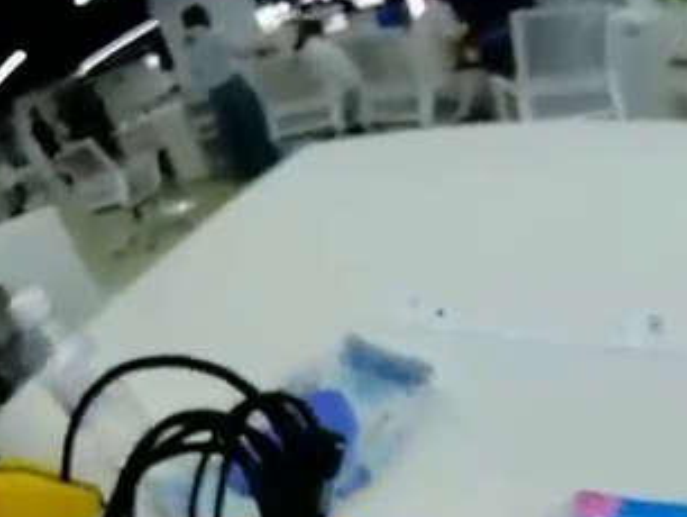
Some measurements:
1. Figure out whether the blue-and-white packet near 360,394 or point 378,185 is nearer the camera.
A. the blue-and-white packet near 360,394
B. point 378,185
A
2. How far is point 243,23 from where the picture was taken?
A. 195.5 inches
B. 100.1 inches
A
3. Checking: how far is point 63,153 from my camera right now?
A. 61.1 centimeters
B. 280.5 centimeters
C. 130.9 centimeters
B
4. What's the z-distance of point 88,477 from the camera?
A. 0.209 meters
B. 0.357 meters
B
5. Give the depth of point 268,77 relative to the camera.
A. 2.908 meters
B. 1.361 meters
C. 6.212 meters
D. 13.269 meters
A
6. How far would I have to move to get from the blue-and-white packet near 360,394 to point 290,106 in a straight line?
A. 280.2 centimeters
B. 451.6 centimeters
A
